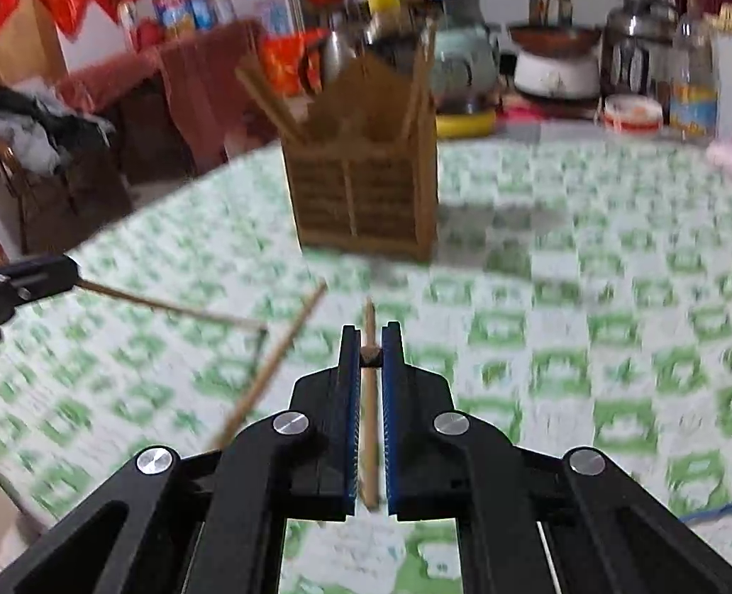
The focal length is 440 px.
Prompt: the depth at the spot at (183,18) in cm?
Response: 158.0cm

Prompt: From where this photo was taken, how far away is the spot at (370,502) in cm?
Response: 22.2cm

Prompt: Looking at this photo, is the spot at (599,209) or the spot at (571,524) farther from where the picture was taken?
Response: the spot at (599,209)

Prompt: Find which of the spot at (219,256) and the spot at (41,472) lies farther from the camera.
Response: the spot at (219,256)

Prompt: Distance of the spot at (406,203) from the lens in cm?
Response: 40.4cm

